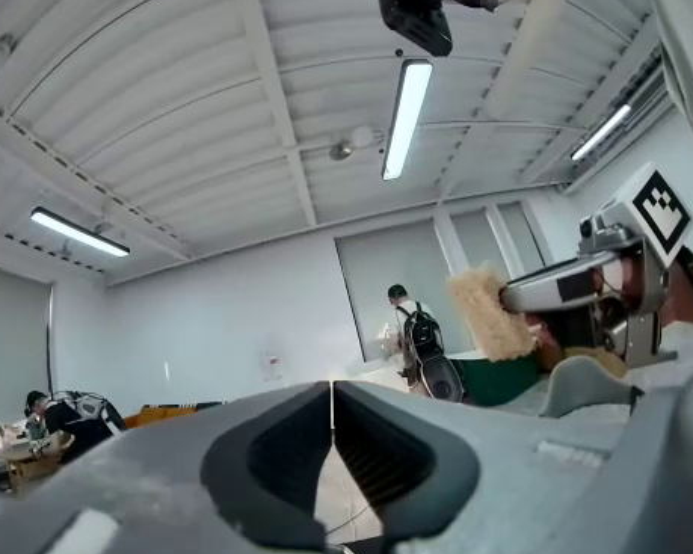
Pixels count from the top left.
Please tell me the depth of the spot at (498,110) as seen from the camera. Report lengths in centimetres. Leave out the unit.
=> 146.2
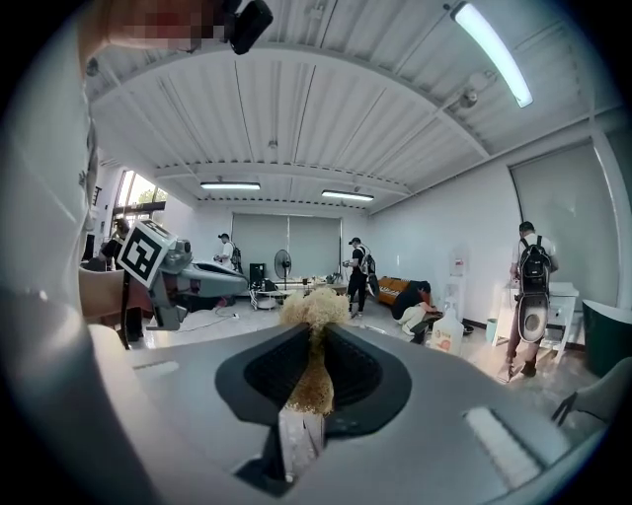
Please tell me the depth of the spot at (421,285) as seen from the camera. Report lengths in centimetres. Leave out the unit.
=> 200.0
